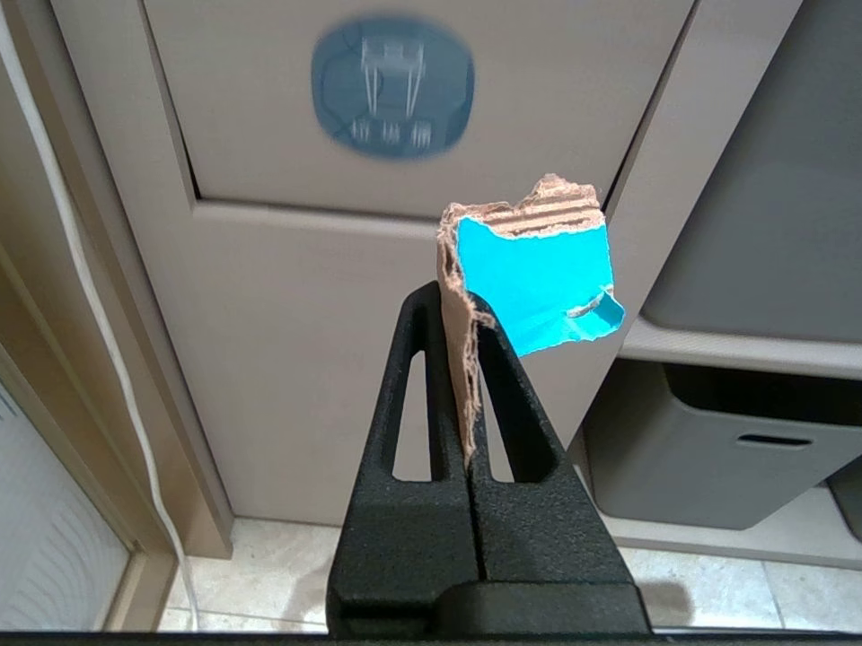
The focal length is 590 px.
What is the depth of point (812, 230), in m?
0.433
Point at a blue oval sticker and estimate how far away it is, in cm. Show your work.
Location: (391, 87)
Edges: (311, 86), (474, 86)
Span in pixels = 474 - 311 = 163 px
True span ≈ 10.0 cm
Distance from the camera = focal length · true span / span in pixels = 590 · 10.0 / 163 = 36.2 cm
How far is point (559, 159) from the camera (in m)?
0.389
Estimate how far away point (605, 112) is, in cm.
35.8
